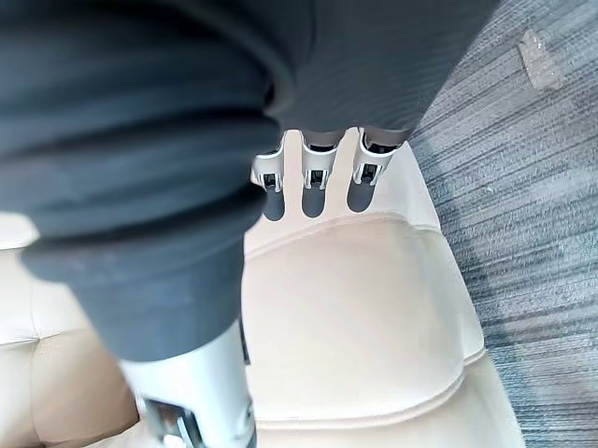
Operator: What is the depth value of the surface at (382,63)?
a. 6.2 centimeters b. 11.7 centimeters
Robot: a
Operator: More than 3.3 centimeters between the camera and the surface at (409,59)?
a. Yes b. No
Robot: a
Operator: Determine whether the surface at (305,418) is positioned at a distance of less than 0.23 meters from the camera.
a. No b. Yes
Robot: a
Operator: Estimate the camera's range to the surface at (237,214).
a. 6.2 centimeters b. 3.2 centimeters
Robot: a
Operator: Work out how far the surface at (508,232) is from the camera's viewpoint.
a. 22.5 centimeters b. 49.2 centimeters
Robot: b
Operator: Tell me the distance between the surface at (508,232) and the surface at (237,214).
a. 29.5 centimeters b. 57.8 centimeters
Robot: b
